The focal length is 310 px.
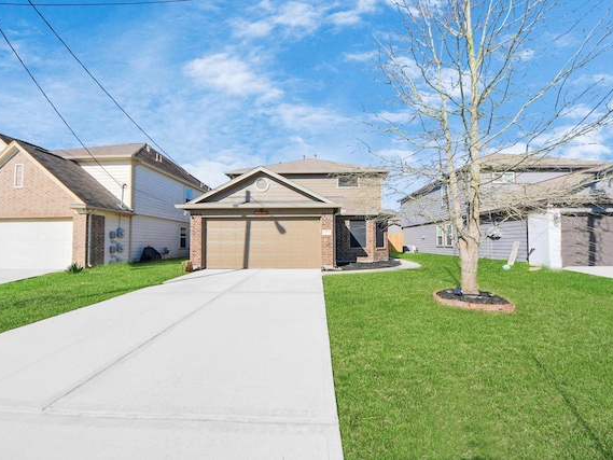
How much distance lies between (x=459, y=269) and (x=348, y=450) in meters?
11.8

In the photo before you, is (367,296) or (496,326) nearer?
(496,326)

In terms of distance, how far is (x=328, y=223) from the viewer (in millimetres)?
13319

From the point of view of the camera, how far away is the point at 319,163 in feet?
65.8

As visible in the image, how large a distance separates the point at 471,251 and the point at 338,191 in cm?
1213

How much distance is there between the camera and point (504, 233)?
1526cm

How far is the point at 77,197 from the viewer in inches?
555

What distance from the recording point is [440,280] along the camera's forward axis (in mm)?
9649

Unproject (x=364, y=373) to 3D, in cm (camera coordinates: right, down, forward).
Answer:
(68, 166, 356)

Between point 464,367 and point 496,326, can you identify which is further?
point 496,326

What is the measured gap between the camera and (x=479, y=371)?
358cm

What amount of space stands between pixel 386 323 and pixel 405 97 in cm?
522

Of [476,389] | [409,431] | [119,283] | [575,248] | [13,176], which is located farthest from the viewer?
[13,176]

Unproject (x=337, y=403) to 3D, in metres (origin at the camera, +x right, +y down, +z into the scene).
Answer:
(0.31, 1.69, 2.99)

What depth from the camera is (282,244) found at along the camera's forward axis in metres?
13.5

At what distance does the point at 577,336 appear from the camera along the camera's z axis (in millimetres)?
4719

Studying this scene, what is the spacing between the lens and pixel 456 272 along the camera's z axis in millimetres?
11851

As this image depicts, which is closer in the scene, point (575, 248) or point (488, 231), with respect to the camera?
point (575, 248)

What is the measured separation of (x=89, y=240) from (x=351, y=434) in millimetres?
15522

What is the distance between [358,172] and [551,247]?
32.1 ft

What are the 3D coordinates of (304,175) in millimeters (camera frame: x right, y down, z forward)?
(-106, -3313, 18600)

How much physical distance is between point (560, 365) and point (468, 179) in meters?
4.30

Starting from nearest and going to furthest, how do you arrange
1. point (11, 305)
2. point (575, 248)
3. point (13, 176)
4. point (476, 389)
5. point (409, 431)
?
point (409, 431), point (476, 389), point (11, 305), point (575, 248), point (13, 176)
